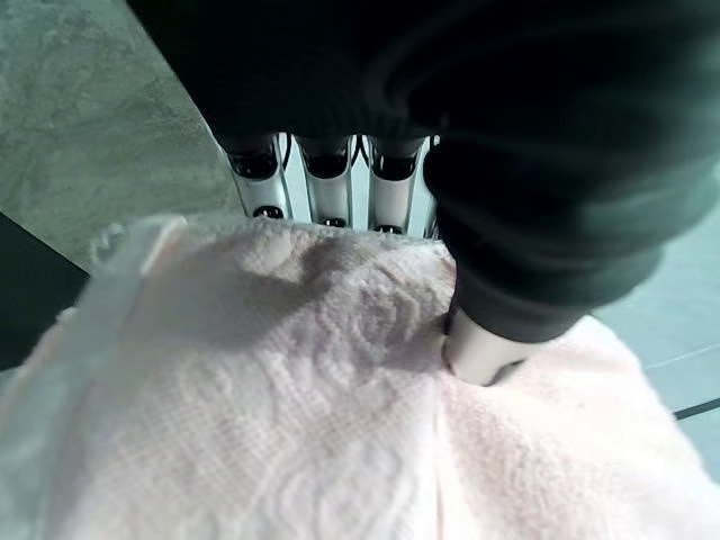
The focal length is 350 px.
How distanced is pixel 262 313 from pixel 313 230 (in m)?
0.03

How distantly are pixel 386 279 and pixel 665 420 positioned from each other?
0.404ft

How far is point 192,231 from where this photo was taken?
0.431 ft

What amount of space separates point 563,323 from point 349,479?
0.191 ft

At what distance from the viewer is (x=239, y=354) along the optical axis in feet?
0.32

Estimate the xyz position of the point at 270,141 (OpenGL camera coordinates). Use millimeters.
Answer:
(-26, 40, -95)

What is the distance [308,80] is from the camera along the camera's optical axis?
0.173 feet

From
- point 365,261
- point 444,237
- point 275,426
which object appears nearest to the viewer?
point 444,237

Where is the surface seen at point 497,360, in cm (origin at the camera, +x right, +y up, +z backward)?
(3.0, -1.6, -8.2)

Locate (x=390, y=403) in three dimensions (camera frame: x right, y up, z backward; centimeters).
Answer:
(0.6, -2.9, -9.2)

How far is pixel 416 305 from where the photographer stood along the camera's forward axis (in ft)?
0.34

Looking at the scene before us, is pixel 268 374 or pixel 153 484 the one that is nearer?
pixel 153 484

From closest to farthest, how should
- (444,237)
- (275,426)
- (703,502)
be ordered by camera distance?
(444,237), (275,426), (703,502)

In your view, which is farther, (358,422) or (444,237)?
(358,422)

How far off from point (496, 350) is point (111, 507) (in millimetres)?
84

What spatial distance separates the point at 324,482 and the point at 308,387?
0.02 meters

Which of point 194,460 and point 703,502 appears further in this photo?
point 703,502

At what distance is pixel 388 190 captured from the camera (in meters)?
0.13

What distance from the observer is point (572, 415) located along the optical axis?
3.80 inches

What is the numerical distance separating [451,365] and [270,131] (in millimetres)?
70

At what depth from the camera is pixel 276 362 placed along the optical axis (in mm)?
97

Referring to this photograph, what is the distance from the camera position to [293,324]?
0.10m

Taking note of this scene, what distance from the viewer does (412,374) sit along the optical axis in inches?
3.78
